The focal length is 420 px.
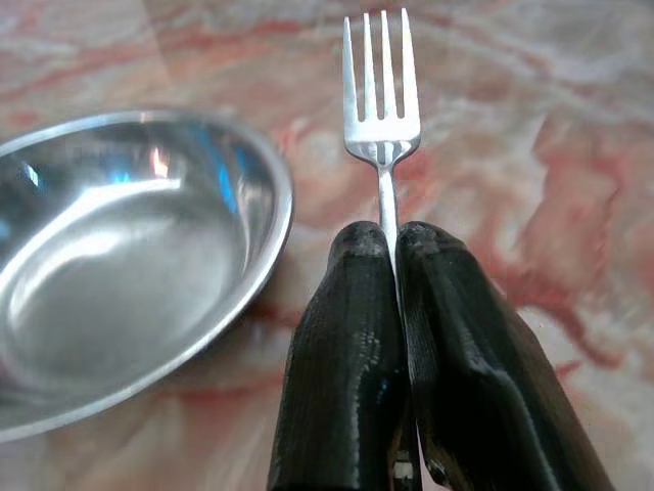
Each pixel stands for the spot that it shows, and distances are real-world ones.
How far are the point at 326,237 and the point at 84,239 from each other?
12.8cm

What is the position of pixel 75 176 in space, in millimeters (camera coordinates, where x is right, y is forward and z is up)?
(-133, 218, 34)

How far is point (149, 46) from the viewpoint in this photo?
1.536ft

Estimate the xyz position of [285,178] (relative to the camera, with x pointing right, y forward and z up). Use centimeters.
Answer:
(-1.8, 18.8, 2.8)

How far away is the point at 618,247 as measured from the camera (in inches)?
8.62

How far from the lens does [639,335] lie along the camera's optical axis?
0.181m

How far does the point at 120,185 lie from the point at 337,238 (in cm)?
17.5

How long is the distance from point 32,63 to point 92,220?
0.348 metres

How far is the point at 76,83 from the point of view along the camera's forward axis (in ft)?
1.324

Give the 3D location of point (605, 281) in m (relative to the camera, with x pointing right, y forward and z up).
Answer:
(0.141, 0.202, -0.021)

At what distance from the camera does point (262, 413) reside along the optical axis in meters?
0.162

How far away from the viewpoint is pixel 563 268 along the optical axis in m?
0.209

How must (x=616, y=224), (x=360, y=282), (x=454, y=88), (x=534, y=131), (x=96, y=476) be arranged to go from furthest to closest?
(x=454, y=88), (x=534, y=131), (x=616, y=224), (x=96, y=476), (x=360, y=282)

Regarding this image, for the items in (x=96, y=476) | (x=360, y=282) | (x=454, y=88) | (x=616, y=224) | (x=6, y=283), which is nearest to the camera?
(x=360, y=282)

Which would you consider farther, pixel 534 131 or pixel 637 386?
pixel 534 131

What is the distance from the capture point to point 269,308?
7.64 inches

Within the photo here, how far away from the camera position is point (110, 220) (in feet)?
0.722

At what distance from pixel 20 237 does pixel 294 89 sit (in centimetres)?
24.7

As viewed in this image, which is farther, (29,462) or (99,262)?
(99,262)

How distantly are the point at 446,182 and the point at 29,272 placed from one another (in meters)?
0.237

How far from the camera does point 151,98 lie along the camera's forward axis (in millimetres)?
369

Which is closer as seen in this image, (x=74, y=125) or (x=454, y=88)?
(x=74, y=125)

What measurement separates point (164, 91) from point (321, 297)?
374 millimetres
